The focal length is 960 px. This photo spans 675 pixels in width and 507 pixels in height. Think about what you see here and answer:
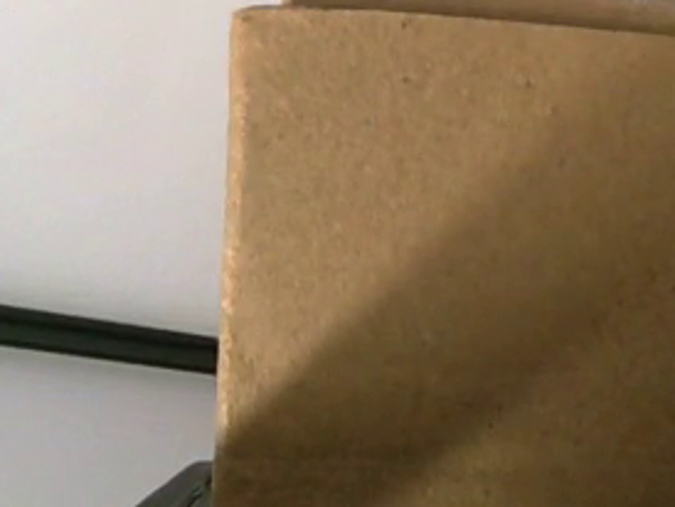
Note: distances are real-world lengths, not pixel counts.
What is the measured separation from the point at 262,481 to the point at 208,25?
600 mm

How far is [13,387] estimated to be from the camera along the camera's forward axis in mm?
946

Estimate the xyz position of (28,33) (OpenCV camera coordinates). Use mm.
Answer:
(-202, -147, 663)

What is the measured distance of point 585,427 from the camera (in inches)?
2.96

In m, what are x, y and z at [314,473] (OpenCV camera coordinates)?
(-0.002, 0.017, 0.078)

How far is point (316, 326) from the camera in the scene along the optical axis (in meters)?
0.076

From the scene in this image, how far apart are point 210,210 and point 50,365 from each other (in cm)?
26.1

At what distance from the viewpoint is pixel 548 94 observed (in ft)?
0.231

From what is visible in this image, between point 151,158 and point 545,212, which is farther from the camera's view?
point 151,158

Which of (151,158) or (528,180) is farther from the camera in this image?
(151,158)

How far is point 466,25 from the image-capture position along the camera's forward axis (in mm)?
70

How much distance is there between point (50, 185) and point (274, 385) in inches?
29.67

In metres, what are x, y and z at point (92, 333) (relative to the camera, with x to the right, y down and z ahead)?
(-0.228, 0.074, 0.972)

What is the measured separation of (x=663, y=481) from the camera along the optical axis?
75mm

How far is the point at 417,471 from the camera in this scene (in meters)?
0.077

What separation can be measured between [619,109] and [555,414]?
0.080 ft

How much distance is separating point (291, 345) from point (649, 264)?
2.8cm

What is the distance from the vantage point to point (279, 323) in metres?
0.077

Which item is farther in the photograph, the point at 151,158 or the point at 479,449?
the point at 151,158

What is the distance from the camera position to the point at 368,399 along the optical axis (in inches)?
3.02
